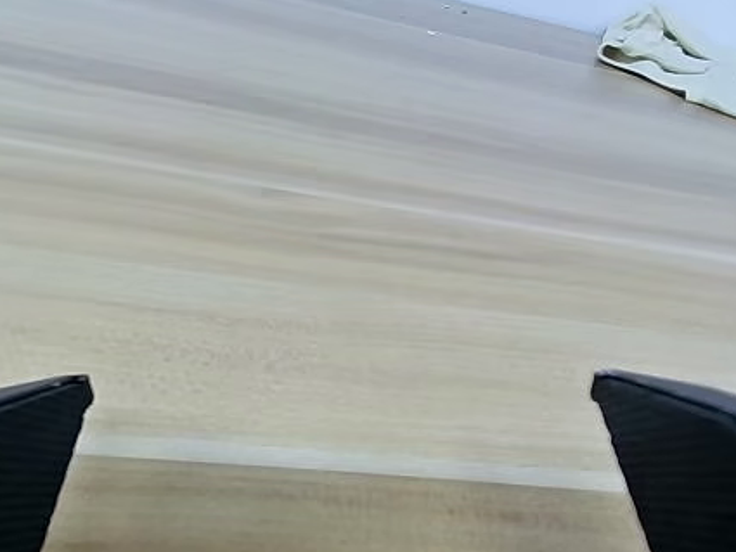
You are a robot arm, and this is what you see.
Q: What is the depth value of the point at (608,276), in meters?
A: Roughly 0.221 m from the viewpoint.
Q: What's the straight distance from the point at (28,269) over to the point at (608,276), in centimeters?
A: Approximately 20.8 cm.
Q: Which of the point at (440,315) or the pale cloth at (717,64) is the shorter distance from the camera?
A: The nearer one is the point at (440,315).
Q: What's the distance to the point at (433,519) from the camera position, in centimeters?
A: Looks like 11.5 cm.
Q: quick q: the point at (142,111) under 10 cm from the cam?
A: no
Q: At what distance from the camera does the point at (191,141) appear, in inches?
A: Depth: 8.7 in.
